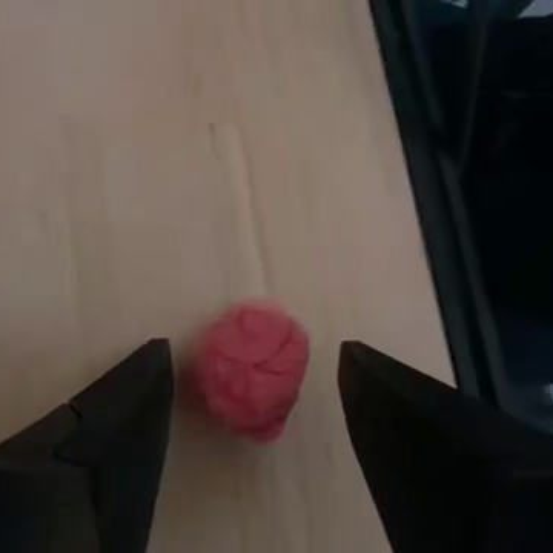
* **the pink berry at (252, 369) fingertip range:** 1.1 cm
